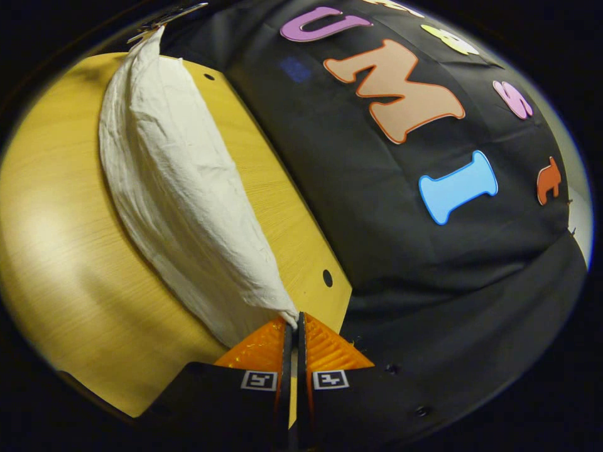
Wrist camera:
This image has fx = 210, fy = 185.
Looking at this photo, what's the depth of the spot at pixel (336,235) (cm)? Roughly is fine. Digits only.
64
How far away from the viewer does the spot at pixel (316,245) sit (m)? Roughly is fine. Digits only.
0.57
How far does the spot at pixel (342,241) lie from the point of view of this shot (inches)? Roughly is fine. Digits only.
25
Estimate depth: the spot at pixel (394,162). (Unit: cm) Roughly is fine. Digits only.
49
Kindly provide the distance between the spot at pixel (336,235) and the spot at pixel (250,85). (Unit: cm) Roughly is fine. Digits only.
70
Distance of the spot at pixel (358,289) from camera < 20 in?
No
